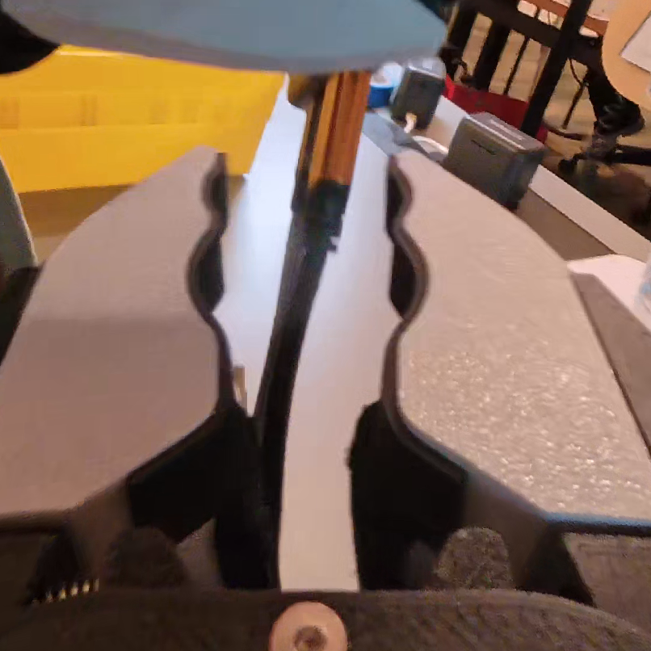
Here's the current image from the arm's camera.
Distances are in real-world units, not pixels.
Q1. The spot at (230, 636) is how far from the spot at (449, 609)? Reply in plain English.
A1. Straight-line distance, the spot at (449, 609) to the spot at (230, 636): 1.7 centimetres.

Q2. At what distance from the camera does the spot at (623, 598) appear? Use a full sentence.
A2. As far as I can tell, the spot at (623, 598) is 6.4 centimetres from the camera.

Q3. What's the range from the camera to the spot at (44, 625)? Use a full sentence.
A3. In camera coordinates, the spot at (44, 625) has a depth of 5.6 centimetres.

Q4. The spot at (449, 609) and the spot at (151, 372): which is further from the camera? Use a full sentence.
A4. Ranking the spot at (449, 609) and the spot at (151, 372) by depth, the farther comes out as the spot at (151, 372).

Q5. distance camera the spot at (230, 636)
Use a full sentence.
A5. The spot at (230, 636) is at a depth of 5.6 centimetres.

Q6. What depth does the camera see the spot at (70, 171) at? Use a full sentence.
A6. The spot at (70, 171) has a depth from the camera of 41.0 centimetres.

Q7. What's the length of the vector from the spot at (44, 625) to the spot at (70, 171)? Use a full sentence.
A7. The real-world distance between the spot at (44, 625) and the spot at (70, 171) is approximately 40.3 centimetres.

